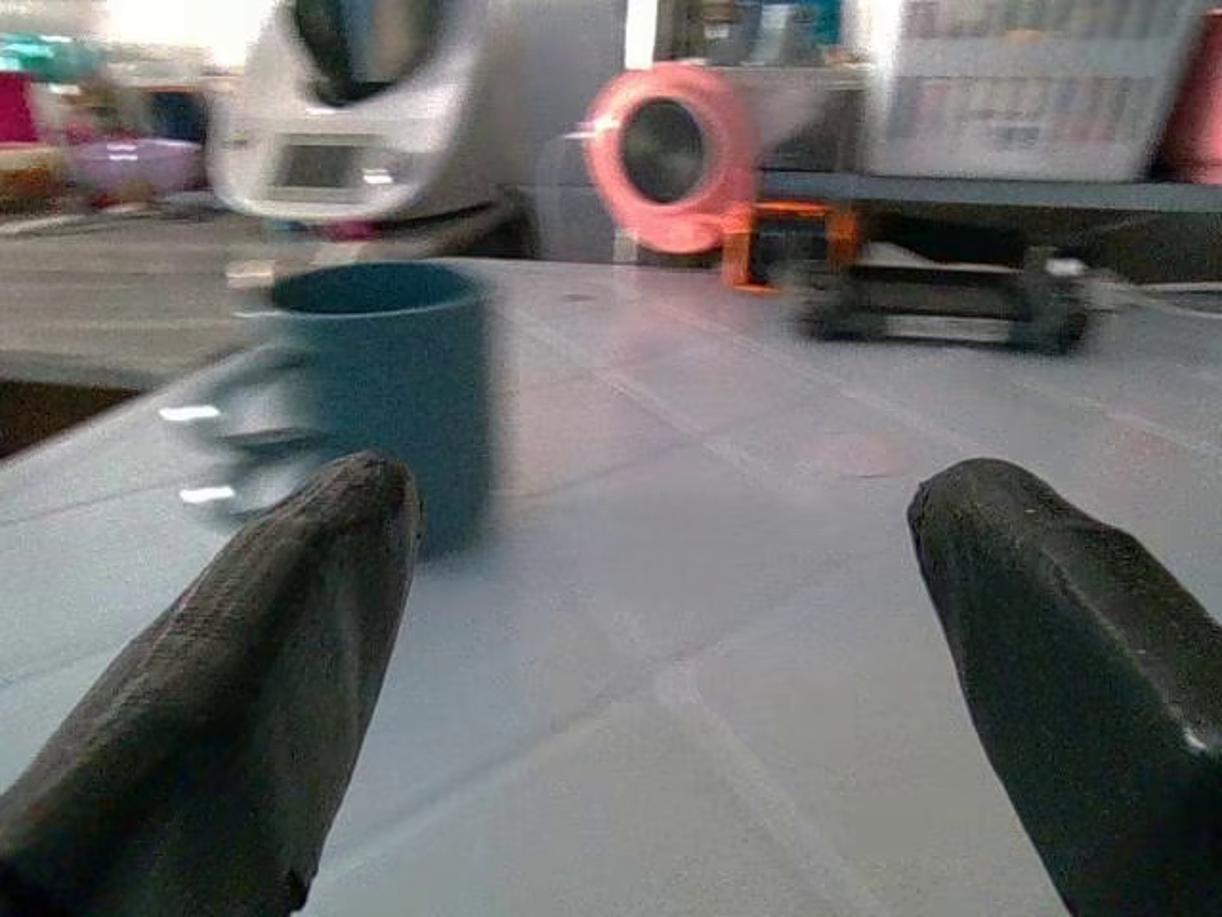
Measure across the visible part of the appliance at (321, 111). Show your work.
Actual size ≈ 31.3 cm
Edges: (216, 111), (497, 111)
Size in pixels = 497 - 216 = 281 px
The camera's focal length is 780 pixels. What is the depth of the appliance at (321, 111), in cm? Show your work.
Distance = focal length * actual size / size in pixels = 780 * 31.3 / 281 = 86.9 cm
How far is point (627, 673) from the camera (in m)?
0.221
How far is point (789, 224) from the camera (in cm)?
58.8
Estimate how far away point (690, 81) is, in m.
0.610
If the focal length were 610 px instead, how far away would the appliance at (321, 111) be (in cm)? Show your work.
Distance = focal length * actual size / size in pixels = 610 * 31.3 / 281 = 67.9 cm
